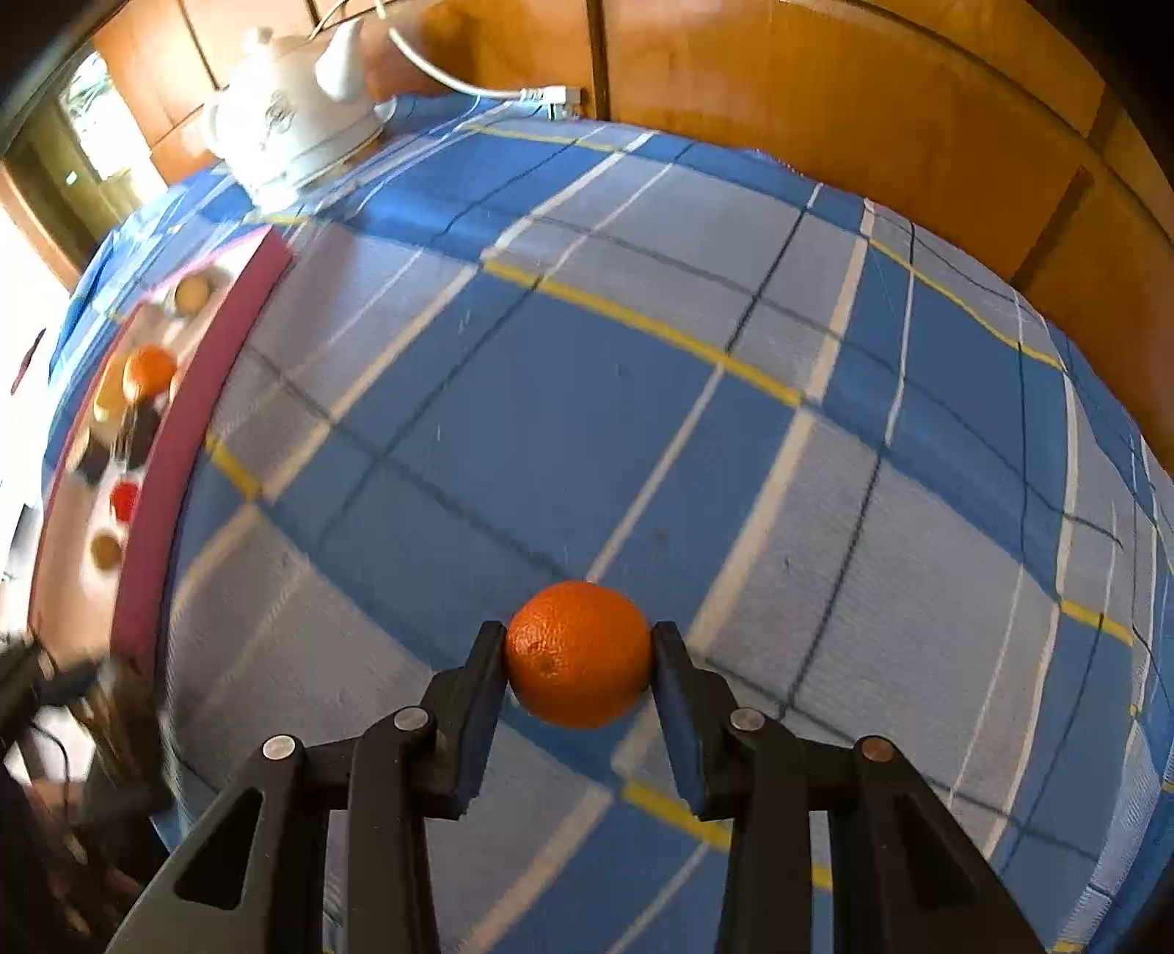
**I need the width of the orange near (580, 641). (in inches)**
roughly 1.4 in

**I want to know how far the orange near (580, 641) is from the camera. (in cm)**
roughly 10.0 cm

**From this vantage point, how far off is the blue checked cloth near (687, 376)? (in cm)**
roughly 17.0 cm

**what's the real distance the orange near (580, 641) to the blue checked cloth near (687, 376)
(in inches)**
roughly 4.6 in

